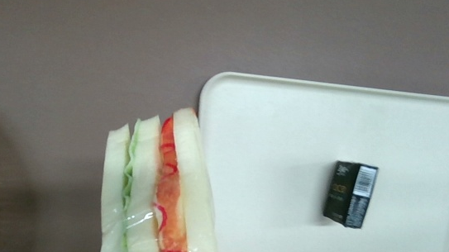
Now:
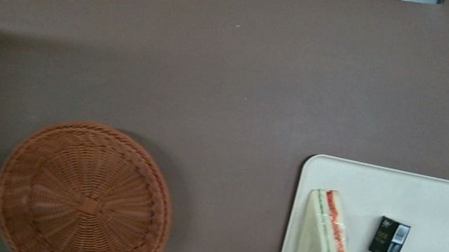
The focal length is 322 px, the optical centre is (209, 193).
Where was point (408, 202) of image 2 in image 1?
[371, 134]
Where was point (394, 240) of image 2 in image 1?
[356, 191]
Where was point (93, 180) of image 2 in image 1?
out of view
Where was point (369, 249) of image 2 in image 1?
[323, 213]
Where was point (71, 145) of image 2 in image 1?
out of view
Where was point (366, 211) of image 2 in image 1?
[312, 157]
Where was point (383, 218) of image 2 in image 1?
[337, 163]
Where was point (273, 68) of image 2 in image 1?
out of view
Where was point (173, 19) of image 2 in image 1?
out of view
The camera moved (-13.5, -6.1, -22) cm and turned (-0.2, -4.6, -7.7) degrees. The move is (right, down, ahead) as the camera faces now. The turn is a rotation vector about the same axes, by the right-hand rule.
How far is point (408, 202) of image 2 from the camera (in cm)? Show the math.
In image 1: (371, 134)
Lens distortion: small
Corrected for the turn = (371, 134) rotated by (0.2, 4.6, 7.7) degrees = (412, 155)
Parallax in y = 155 - 202 = -47 px
Pixels from centre = 155 - 193 = -38 px
Depth = (focal length * move down - pixels from centre * move ahead) / parallax = (322 * (-6.1) - (-38) * (-22)) / (-47) = (-1964.2 - 836) / (-47) = -2800.2 / (-47) = 59.6 cm
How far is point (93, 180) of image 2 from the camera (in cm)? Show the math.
In image 1: out of view, so can't triangulate
Estimated depth: about 56.5 cm
